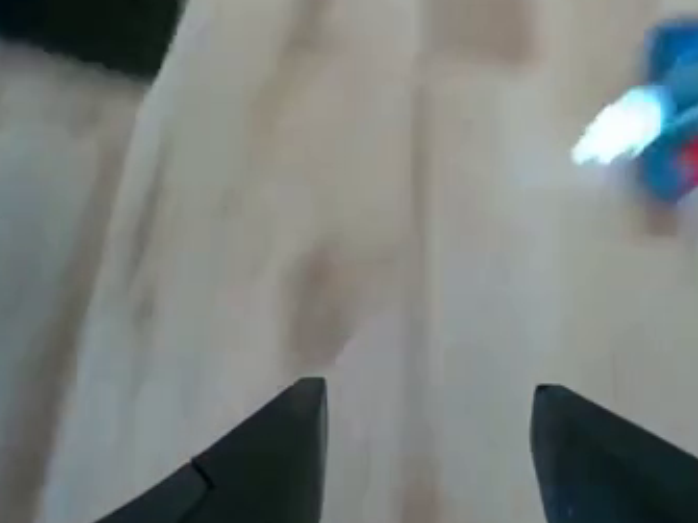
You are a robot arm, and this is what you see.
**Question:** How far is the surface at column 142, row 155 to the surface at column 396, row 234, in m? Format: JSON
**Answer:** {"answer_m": 0.085}

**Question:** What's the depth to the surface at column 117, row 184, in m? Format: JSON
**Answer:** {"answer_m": 0.216}

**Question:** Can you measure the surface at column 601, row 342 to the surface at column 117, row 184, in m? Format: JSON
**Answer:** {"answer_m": 0.157}

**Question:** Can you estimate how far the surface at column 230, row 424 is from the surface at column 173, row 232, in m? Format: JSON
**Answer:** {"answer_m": 0.063}

